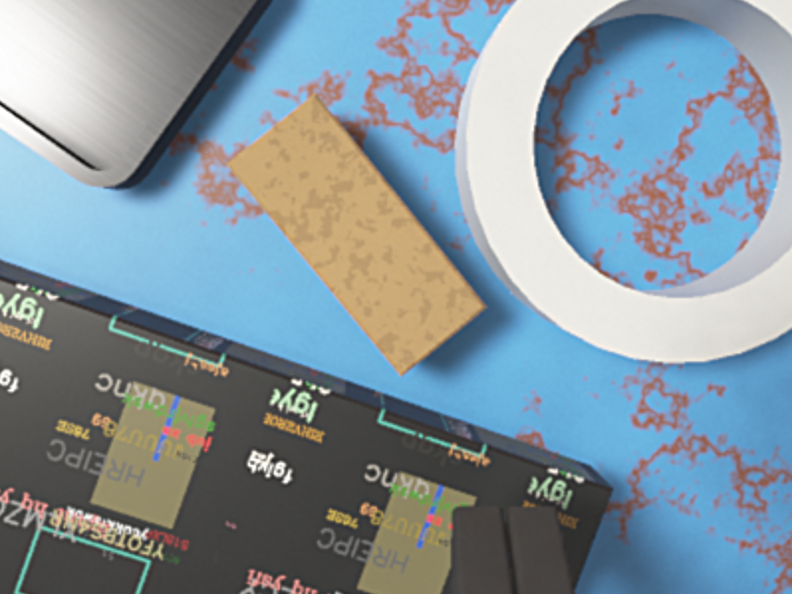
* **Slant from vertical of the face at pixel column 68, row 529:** 90°
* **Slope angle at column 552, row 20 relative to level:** 0°
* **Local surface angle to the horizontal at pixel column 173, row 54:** 0°
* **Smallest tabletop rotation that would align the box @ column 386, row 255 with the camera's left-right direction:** 51°
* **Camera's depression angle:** 84°
